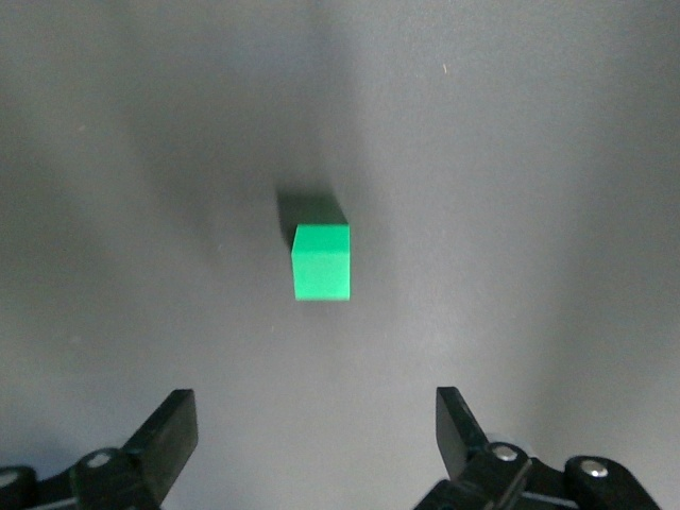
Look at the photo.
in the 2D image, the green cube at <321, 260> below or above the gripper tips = above
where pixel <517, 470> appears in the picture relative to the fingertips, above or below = below
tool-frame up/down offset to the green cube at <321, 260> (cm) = 5.4 up
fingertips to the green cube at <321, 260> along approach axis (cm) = 9.3
